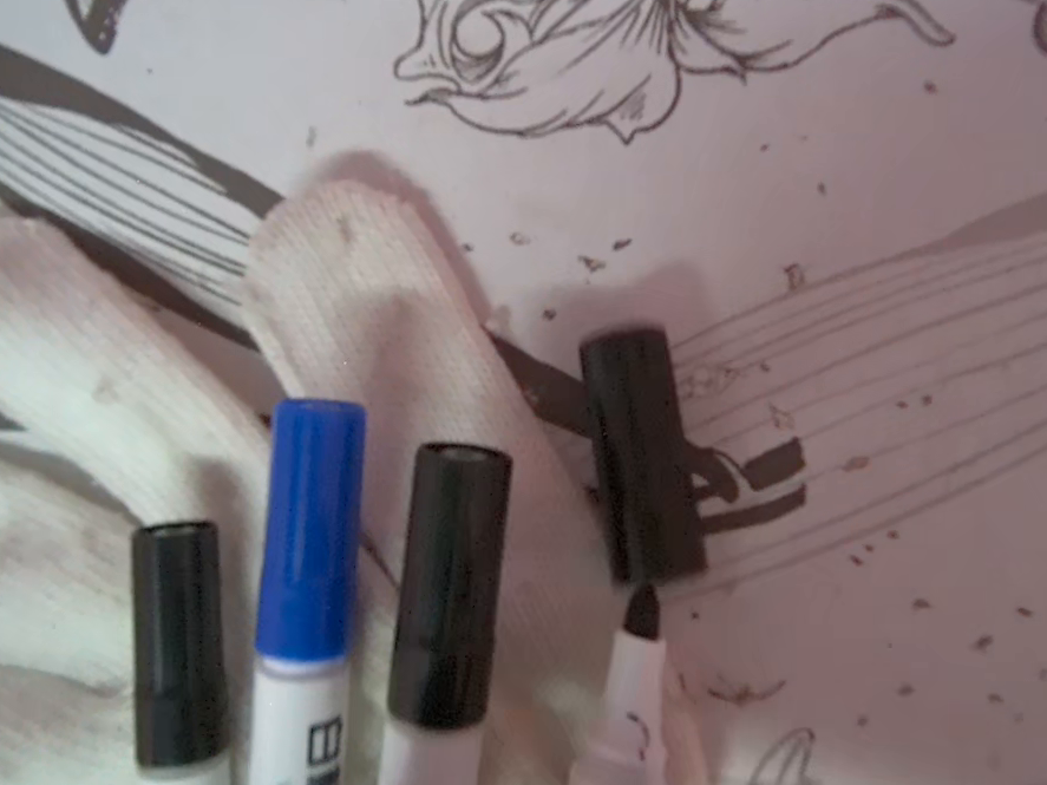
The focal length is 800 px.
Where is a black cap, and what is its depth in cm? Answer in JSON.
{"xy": [456, 531], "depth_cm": 10.5}
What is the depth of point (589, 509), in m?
0.124
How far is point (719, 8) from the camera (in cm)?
12.2
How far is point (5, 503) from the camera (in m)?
0.146
